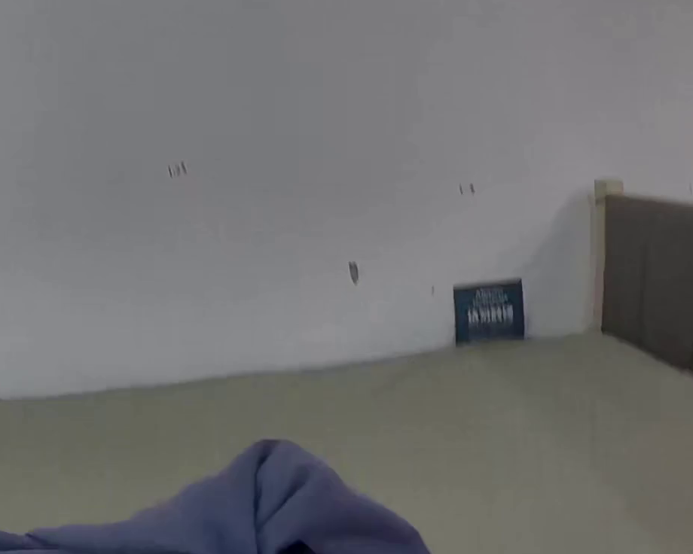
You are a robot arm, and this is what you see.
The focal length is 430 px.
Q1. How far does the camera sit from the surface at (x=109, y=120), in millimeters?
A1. 811 mm

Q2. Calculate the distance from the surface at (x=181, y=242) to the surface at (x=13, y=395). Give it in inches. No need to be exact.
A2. 26 in

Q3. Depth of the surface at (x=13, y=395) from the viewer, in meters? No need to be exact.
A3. 0.88 m

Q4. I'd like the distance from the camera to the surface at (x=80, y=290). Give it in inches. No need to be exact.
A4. 34 in

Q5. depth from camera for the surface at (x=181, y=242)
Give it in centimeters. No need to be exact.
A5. 88 cm

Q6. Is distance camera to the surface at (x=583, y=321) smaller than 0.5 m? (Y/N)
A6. N

